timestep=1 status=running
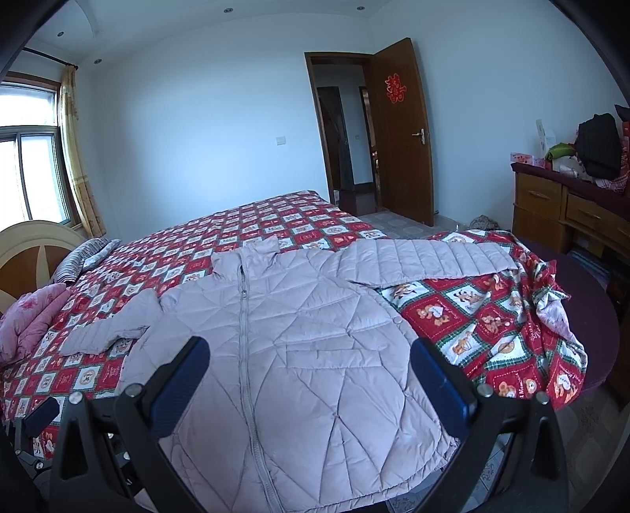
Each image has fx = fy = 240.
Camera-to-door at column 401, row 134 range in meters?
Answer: about 2.07 m
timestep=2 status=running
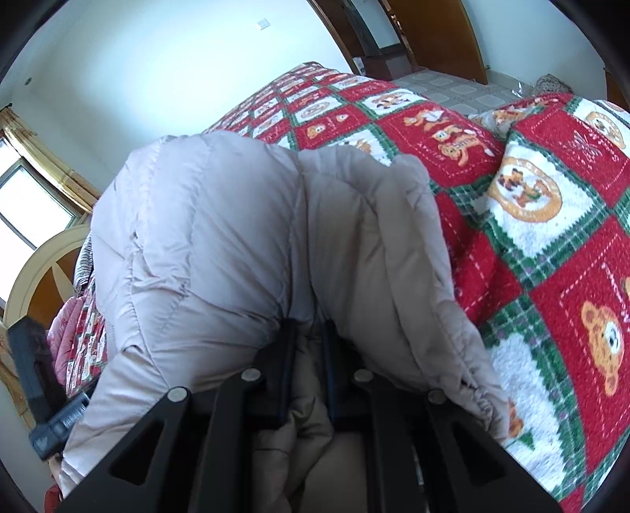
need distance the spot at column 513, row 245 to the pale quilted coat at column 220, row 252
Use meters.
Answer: about 0.13 m
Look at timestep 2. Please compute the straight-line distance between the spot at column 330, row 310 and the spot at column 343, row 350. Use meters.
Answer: about 0.02 m
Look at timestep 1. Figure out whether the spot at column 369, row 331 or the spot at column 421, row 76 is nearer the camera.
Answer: the spot at column 369, row 331
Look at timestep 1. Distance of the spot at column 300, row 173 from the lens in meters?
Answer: about 2.21 m
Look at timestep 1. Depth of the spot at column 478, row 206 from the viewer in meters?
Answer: about 1.63 m
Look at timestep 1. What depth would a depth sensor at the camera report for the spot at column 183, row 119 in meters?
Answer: about 1.65 m
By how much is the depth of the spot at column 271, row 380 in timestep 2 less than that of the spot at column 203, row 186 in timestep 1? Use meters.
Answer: 1.90 m
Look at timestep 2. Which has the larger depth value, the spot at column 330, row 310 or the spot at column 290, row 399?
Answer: the spot at column 330, row 310
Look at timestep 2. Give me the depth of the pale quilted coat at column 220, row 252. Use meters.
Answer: about 0.11 m
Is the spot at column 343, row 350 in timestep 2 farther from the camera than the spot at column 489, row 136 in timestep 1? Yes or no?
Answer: no
